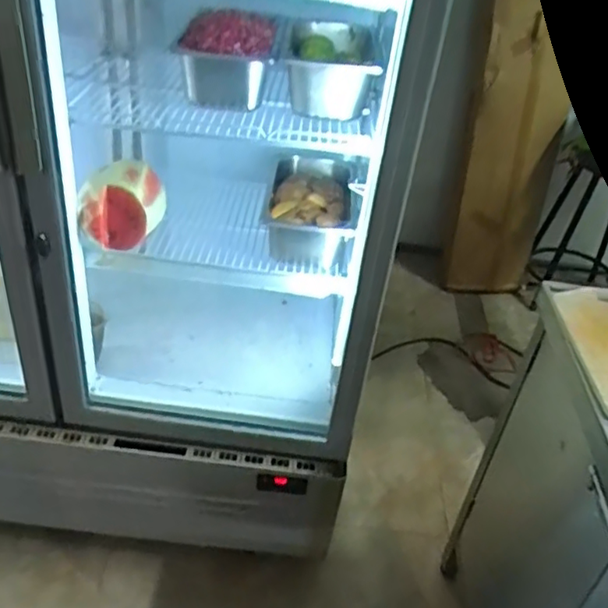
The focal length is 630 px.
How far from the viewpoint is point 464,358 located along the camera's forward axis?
2141 mm

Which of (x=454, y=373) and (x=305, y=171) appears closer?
(x=305, y=171)

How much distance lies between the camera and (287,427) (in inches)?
47.24

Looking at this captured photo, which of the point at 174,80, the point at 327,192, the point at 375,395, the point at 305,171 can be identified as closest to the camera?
the point at 174,80

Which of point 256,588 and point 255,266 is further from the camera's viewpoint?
point 256,588

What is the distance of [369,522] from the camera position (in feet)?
5.066

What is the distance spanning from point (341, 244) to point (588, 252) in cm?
146.7

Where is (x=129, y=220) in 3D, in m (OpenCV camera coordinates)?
(-0.297, -0.141, 1.065)

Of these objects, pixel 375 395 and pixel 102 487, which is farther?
pixel 375 395

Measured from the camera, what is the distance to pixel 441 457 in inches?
70.45

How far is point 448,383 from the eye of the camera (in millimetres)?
2126

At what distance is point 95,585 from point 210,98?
3.356ft

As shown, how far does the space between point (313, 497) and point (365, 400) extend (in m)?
0.694

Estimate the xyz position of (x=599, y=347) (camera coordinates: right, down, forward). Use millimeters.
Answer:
(407, 60, 861)

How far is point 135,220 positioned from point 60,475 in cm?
54.9

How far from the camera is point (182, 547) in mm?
1382

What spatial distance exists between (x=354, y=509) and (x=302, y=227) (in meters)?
0.812

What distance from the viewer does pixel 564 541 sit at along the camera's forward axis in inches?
42.67

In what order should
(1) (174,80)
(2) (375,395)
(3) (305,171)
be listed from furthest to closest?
1. (2) (375,395)
2. (3) (305,171)
3. (1) (174,80)

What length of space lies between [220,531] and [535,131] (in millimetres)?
1535

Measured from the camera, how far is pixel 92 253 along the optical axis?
1.081 m

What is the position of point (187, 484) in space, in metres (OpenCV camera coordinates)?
(-0.231, 0.358, 1.243)

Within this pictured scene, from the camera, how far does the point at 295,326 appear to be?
1499 mm
